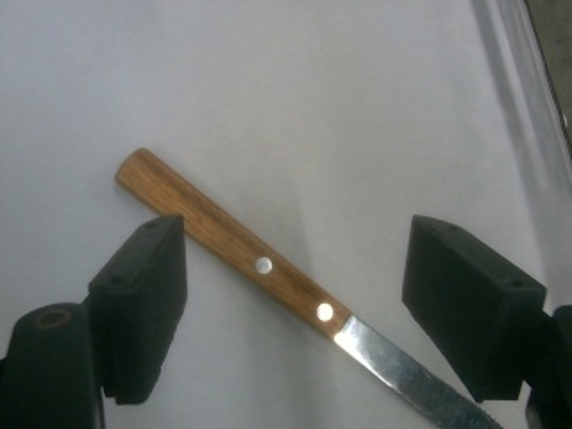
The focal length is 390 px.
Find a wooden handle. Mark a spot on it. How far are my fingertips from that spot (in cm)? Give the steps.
Where the fingertips would meet: at (291, 237), depth ≈ 11.2 cm
Wooden handle: at (145, 176), depth ≈ 13.9 cm
Ahead = object depth − fingertip depth = 13.9 − 11.2 = 2.7 cm
Right of the fingertips ≈ -5.0 cm
Down from the fingertips ≈ -2.0 cm
Distance = √(ahead² + right² + down²) = √(2.7² + (-5.0)² + (-2.0)²) = 6.0 cm
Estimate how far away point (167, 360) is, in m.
0.140
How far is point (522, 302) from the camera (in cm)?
6.6
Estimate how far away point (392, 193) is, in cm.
16.1
